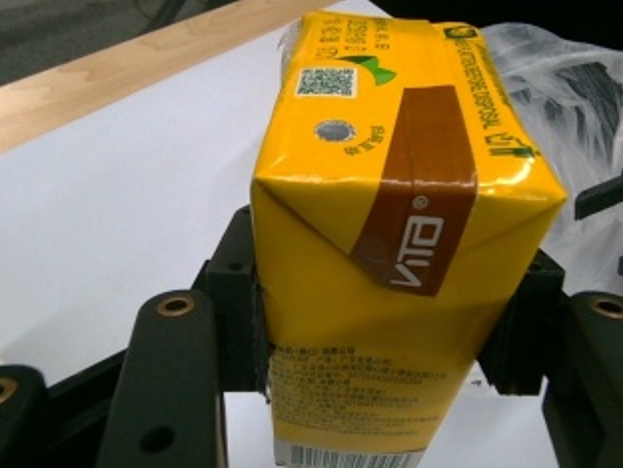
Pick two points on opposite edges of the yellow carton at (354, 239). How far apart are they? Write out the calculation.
Physical span ≈ 4.3 cm
Edges: (255, 238), (537, 242)
Apparent span = √((537 - 255)² + (242 - 238)²) = 282 px
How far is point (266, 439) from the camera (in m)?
0.237
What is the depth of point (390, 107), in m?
0.074
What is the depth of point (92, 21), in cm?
138.6
